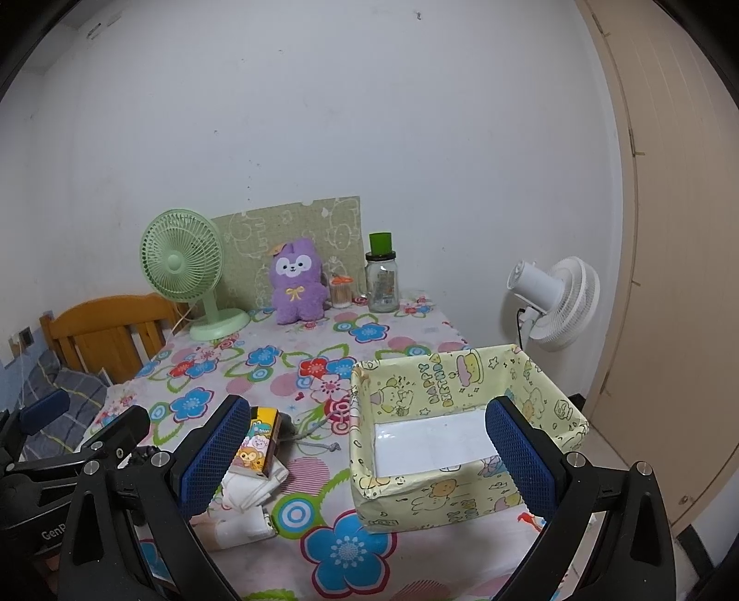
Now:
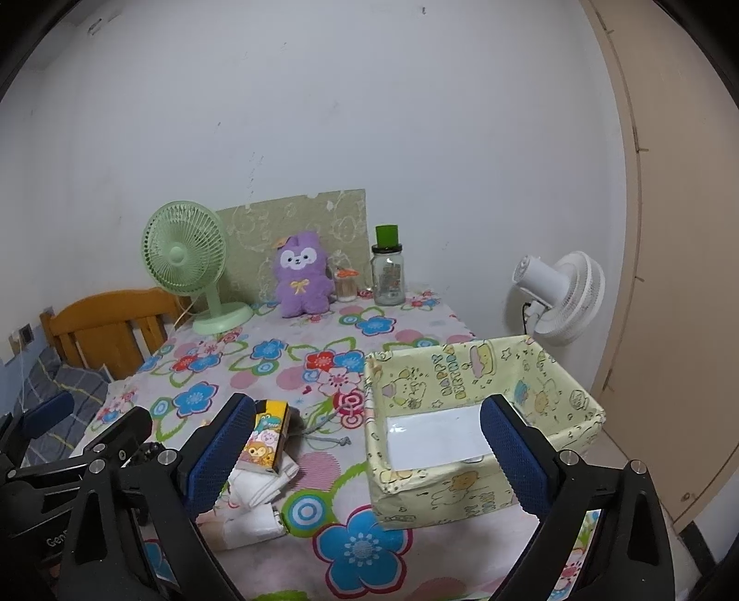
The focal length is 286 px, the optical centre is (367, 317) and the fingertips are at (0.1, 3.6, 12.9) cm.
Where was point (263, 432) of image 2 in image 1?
[254, 438]
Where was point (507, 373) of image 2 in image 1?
[495, 381]
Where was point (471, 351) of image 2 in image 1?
[458, 360]
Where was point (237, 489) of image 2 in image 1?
[230, 492]
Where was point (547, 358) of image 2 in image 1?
[533, 368]
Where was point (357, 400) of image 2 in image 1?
[348, 406]
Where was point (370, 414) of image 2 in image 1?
[354, 422]
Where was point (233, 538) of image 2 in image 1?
[226, 538]
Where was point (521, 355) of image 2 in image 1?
[509, 364]
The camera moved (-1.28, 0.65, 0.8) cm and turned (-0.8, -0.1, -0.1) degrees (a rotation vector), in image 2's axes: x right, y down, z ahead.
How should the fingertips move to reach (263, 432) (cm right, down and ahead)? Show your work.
Same point in image 1: (254, 438)
Lens distortion: too large to triangulate
Depth by eye ~ 24.3 cm
Right of the camera ~ -9.9 cm
Down from the camera ~ 11.0 cm
Offset = (right, down, depth) - fingertips = (-9.9, 11.0, 24.3) - (0.1, 3.6, 12.9) = (-10.0, 7.4, 11.4) cm
If I closed now, would that point be between the fingertips? no
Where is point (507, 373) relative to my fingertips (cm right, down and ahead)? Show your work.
Same point in image 1: (495, 381)
Lens distortion: too large to triangulate
Depth by eye ~ 31.2 cm
Right of the camera ~ 17.1 cm
Down from the camera ~ 6.8 cm
Offset = (right, down, depth) - fingertips = (17.1, 6.8, 31.2) - (0.1, 3.6, 12.9) = (17.0, 3.2, 18.3) cm
If I closed now, would that point be between the fingertips? no
